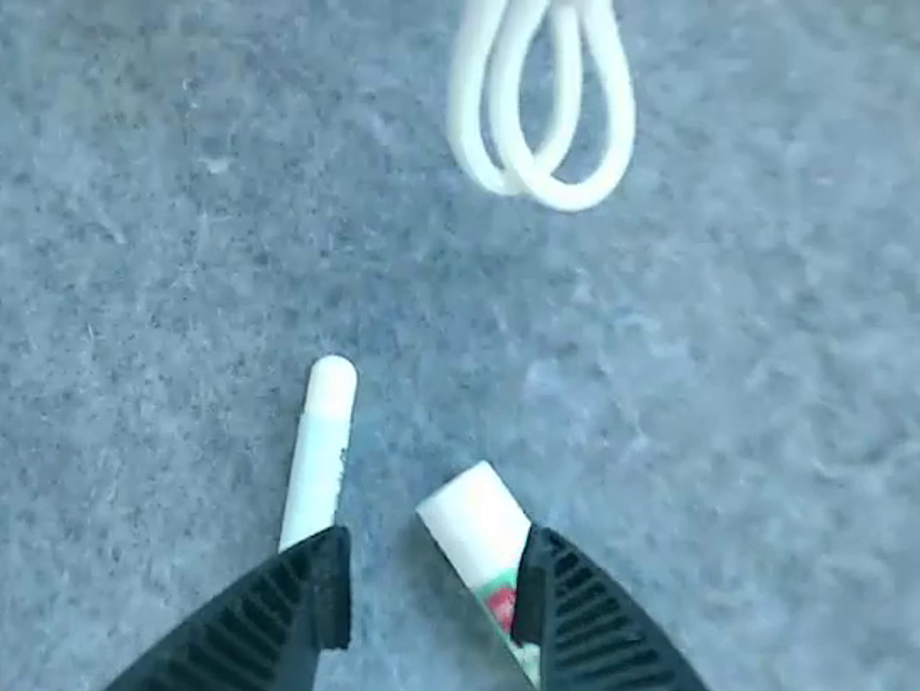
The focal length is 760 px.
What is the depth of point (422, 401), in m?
0.19
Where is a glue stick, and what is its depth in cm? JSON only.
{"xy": [473, 516], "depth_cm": 16.6}
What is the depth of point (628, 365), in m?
0.18
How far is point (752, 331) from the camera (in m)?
0.18
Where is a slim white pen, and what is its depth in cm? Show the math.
Location: (323, 440)
Edge pixels: (294, 450), (345, 459)
Span in the image = sqrt((345 - 294)^2 + (459 - 450)^2) = 52 px
Physical span: about 1.2 cm
Distance = focal length * physical span / span in the image = 760 * 1.2 / 52 = 17.5 cm
